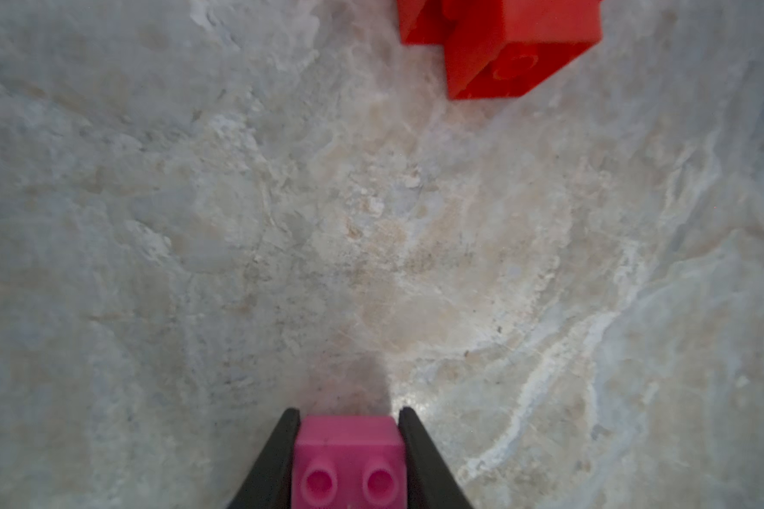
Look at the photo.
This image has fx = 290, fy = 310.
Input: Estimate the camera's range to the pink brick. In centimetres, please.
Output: 7.8 centimetres
